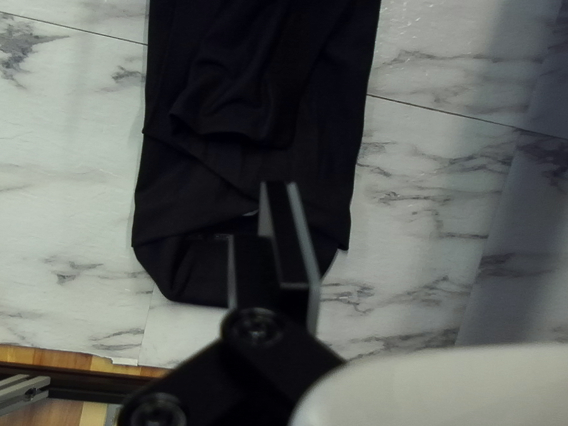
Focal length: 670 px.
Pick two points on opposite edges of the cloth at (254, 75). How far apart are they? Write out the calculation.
Real span ≈ 18.8 cm
Endpoints: (146, 71), (366, 81)
Apparent span = √((366 − 146)² + (81 − 71)²) = 220 px
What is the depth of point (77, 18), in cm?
51.9
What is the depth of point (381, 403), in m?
0.074
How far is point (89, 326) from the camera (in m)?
0.581
